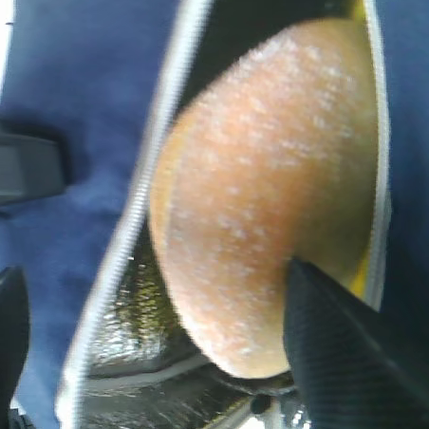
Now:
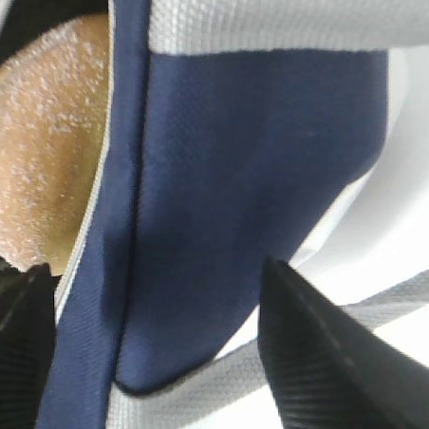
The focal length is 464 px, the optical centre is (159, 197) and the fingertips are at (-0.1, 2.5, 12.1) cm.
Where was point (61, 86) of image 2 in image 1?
[281, 105]
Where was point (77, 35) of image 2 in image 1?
[293, 41]
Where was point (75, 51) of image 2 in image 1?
[294, 59]
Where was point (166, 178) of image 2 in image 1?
out of view
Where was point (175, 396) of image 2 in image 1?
out of view
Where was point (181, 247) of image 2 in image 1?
out of view
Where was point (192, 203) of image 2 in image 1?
out of view
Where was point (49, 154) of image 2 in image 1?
[272, 197]
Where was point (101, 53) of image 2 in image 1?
[331, 57]
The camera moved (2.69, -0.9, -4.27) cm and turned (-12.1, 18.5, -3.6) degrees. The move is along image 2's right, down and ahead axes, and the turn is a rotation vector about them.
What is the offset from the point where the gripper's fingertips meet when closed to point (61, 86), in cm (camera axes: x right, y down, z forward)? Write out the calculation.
Match in image 1: (281, 105)
Lens distortion: small
Corrected for the turn = (281, 105) rotated by (12.1, -18.5, 3.6) degrees = (140, 5)
Parallax in y = 5 - 86 = -81 px
Pixels from centre = 5 - 197 = -192 px
Depth = (focal length * move down - pixels from centre * move ahead) / parallax = (464 * (-0.9) - (-192) * (-4.27)) / (-81) = (-417.6 - 819.84) / (-81) = -1237.44 / (-81) = 15.3 cm
Right of the camera = (x - centre x) * depth / focal length = (61 - 159) * 15.3 / 464 = -3.2 cm
Down from the camera = (y - centre y) * depth / focal length = (86 - 197) * 15.3 / 464 = -3.7 cm
Offset = (right, down, depth) - fingertips = (-3.2, -3.7, 15.3) - (-0.1, 2.5, 12.1) = (-3.1, -6.2, 3.2) cm
Between the fingers? no
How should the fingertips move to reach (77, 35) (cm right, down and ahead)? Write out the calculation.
Match in image 1: (293, 41)
Lens distortion: small
Corrected for the turn = (293, 41) rotated by (12.1, -18.5, 3.6) degrees = (158, -64)
Parallax in y = -64 - 35 = -99 px
Pixels from centre = -64 - 197 = -261 px
Depth = (focal length * move down - pixels from centre * move ahead) / parallax = (464 * (-0.9) - (-261) * (-4.27)) / (-99) = (-417.6 - 1114.47) / (-99) = -1532.07 / (-99) = 15.5 cm
Right of the camera = (x - centre x) * depth / focal length = (77 - 159) * 15.5 / 464 = -2.7 cm
Down from the camera = (y - centre y) * depth / focal length = (35 - 197) * 15.5 / 464 = -5.4 cm
Offset = (right, down, depth) - fingertips = (-2.7, -5.4, 15.5) - (-0.1, 2.5, 12.1) = (-2.6, -7.9, 3.4) cm
Between the fingers? no
